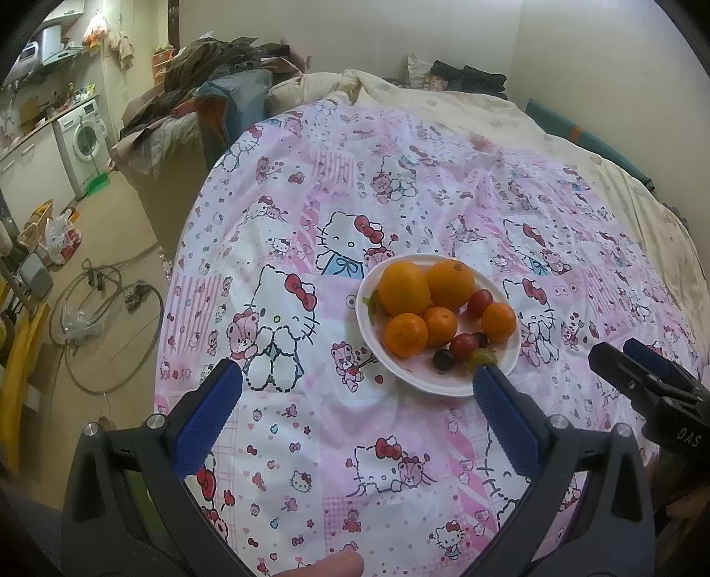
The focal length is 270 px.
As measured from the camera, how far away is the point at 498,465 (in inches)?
7.64

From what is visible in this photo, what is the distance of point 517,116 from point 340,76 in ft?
2.833

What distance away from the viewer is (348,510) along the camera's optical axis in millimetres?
163

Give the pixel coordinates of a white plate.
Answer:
(419, 376)

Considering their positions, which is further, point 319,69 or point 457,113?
point 319,69

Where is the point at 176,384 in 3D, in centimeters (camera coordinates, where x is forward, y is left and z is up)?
(23.9, 19.9, -11.0)

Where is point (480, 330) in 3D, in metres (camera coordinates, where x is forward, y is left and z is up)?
(0.306, -0.150, -0.056)

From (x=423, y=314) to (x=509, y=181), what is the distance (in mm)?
432

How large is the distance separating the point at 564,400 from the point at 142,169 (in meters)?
0.958

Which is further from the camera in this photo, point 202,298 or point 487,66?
point 487,66

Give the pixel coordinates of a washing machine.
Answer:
(84, 138)

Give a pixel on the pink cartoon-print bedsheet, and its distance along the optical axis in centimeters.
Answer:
(399, 187), 46.8 centimeters

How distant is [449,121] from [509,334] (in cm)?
93.7

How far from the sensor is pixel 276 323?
0.252 metres

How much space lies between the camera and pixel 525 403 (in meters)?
0.070

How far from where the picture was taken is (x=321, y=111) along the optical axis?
582mm

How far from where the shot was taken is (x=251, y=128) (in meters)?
0.410

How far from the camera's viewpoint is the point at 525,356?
0.889ft

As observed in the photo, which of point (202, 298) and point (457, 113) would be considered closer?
point (202, 298)

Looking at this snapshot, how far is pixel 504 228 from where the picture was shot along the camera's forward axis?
1.447 ft
